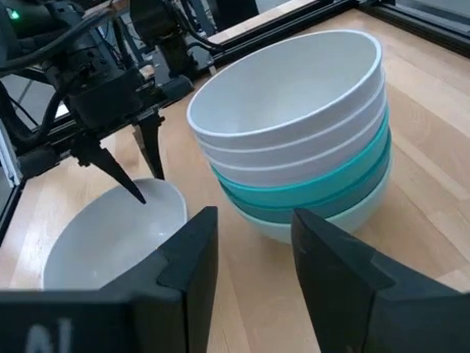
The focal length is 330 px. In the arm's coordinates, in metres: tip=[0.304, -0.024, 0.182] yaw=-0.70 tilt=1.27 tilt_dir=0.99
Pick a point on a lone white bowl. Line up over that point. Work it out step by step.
Lone white bowl: at (107, 240)
Spot straight below the gripper: below the picture
Offset right in the picture ≈ -0.207 m
Offset up in the picture ≈ 0.157 m
Picture right, in the arm's axes = (cos(yaw), sin(yaw)) = (cos(-0.70), sin(-0.70)) = (0.765, -0.644)
Picture up, in the arm's axes = (-sin(yaw), cos(yaw)) = (0.644, 0.765)
Move = offset right × picture right + offset up × picture up = -0.207 × (0.765, -0.644) + 0.157 × (0.644, 0.765) = (-0.057, 0.253) m
Target = tip + move = (0.304, -0.024) + (-0.057, 0.253) = (0.247, 0.229) m
Distance to move = √((-0.057)² + 0.253²) = 0.259 m
Lined up to begin with (within 0.02 m)? 0.259 ≥ 0.02, so no
